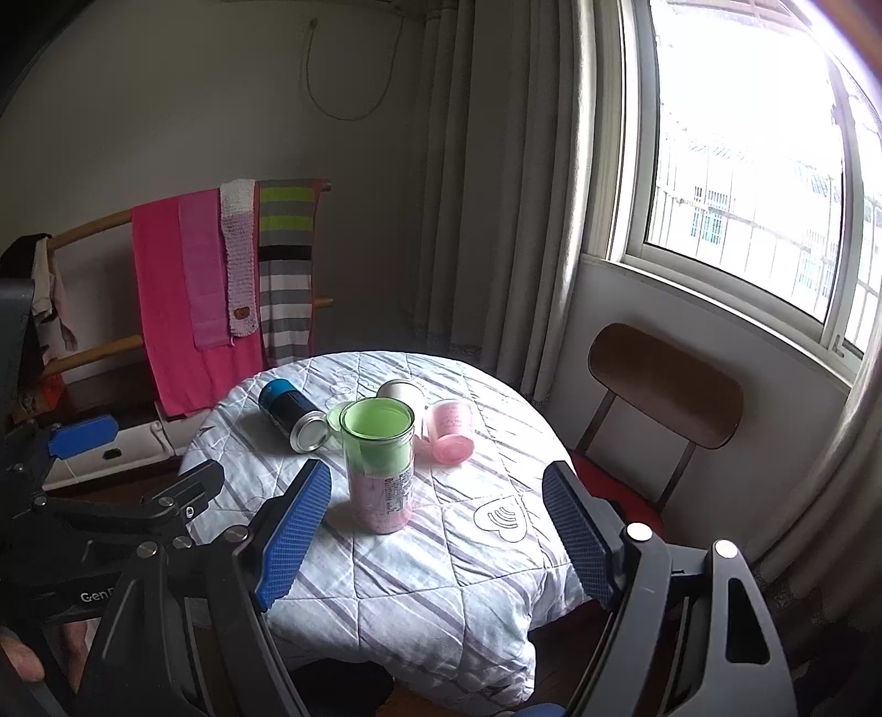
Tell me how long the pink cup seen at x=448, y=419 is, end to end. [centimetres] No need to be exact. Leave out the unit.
9
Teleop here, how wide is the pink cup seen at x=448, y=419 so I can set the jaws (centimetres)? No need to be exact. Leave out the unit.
6
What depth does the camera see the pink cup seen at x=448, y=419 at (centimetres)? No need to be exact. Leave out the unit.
43
